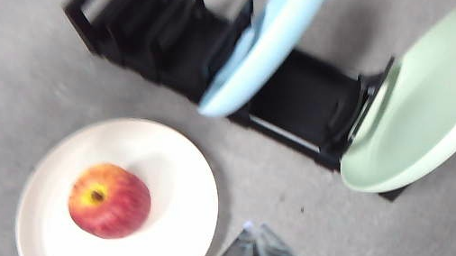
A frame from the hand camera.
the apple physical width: 7.2 cm
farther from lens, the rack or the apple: The rack
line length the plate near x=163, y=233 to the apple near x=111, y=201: 7.6 cm
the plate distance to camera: 42.2 cm
